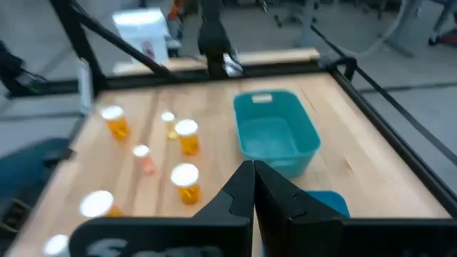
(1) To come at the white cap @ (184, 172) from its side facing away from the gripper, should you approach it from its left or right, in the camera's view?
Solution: left
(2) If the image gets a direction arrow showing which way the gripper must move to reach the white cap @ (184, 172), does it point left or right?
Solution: left
